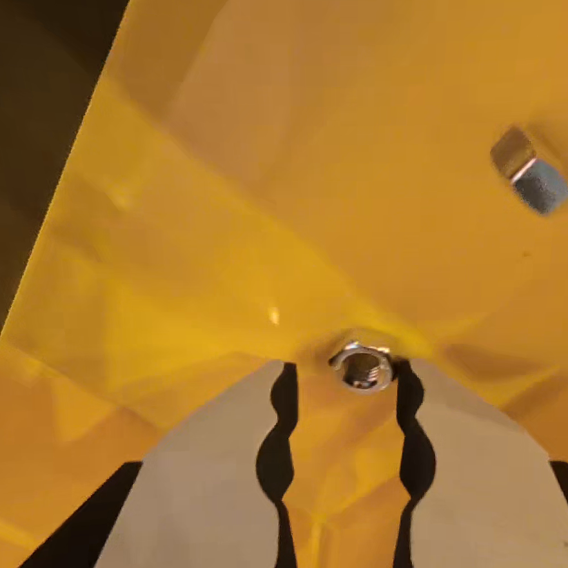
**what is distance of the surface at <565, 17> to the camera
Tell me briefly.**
About 3.8 in from the camera.

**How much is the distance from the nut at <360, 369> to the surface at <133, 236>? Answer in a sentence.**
My estimate is 2.6 in.

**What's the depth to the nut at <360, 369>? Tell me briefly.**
Close to 5.4 in.

